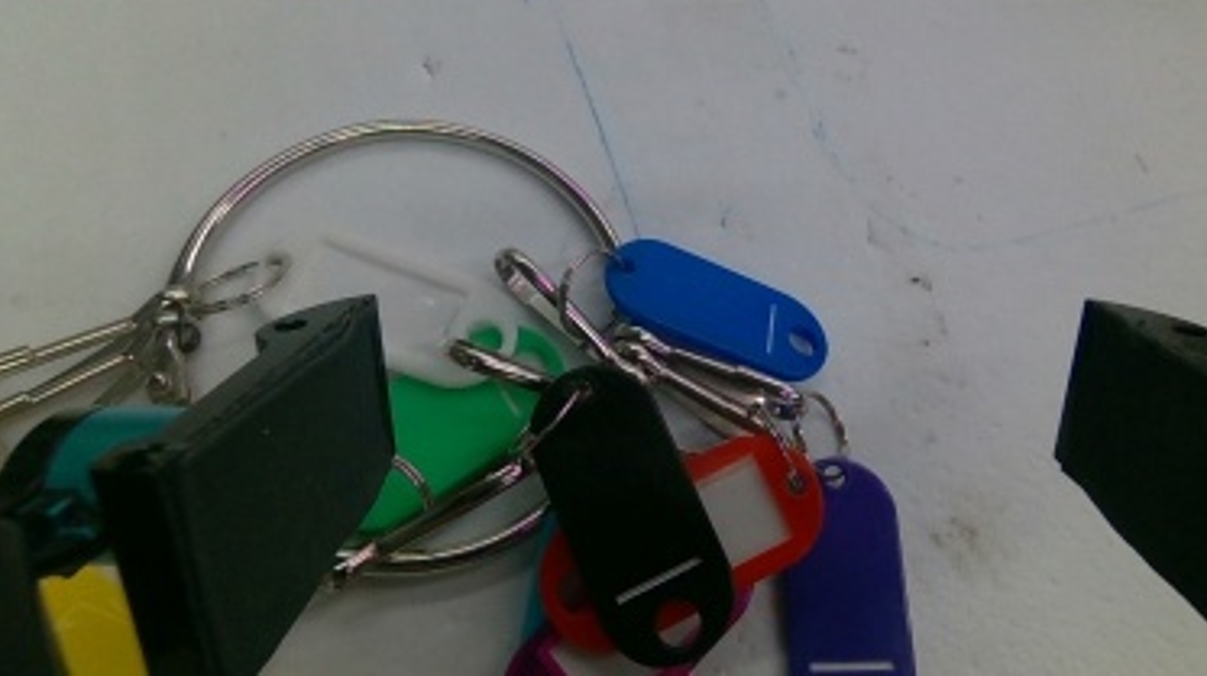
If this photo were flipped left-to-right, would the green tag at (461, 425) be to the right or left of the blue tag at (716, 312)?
right

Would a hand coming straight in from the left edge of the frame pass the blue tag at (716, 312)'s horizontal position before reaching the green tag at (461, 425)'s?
no

